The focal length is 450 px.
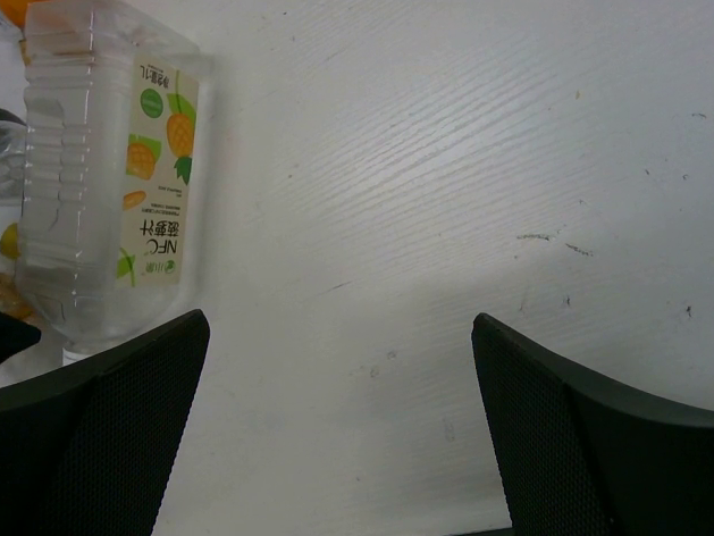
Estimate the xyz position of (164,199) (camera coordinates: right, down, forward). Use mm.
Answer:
(-122, -44, 281)

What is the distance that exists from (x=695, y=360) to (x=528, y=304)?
0.076 m

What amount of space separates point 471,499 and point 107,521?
205 mm

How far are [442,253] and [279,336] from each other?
0.119 metres

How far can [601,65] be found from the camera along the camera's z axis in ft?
0.700

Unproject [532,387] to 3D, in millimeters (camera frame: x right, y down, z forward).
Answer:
(38, 26, 95)

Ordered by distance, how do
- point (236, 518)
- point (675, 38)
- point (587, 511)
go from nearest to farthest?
point (587, 511) < point (675, 38) < point (236, 518)

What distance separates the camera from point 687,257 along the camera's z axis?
0.202 meters

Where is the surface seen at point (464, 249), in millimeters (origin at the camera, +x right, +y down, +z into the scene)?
(59, -10, 242)

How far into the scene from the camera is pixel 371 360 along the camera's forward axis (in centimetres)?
26.5

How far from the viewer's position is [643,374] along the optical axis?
0.210 meters

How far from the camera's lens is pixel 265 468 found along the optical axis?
0.978 feet

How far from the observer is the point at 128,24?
0.820ft

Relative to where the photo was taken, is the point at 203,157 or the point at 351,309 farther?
the point at 203,157

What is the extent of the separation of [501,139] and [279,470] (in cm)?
24.6

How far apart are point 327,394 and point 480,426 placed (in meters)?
0.094

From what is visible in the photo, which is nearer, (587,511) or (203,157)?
(587,511)

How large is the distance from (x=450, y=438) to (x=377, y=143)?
0.174 metres

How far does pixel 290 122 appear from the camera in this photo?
28.1 cm

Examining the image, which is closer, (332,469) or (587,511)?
(587,511)

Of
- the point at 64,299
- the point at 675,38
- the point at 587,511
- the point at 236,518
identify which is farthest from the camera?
the point at 236,518

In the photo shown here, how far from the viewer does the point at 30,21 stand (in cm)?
25.4

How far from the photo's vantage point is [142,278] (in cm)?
27.6
